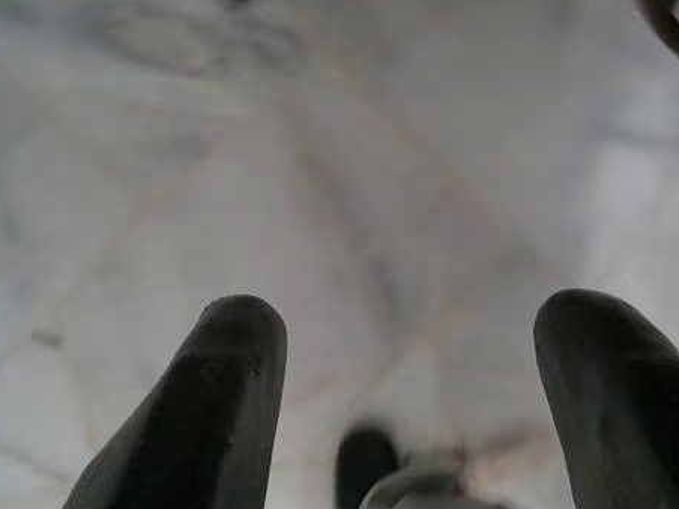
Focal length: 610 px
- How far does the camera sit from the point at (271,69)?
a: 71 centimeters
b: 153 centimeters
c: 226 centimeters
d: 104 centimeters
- a
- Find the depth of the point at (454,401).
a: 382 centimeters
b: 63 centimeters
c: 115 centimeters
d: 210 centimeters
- b
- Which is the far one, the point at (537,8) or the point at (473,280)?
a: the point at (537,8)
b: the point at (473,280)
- a
